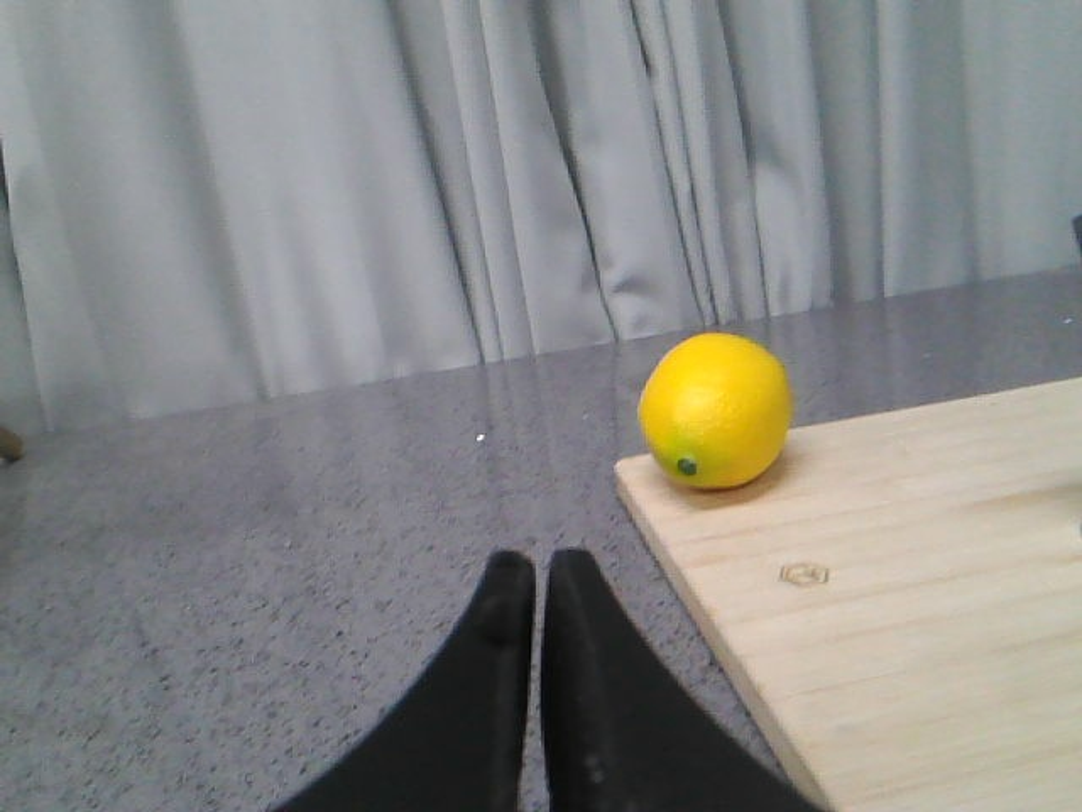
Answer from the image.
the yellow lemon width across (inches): 2.6
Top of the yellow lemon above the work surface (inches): 3.3
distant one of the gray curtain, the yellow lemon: gray curtain
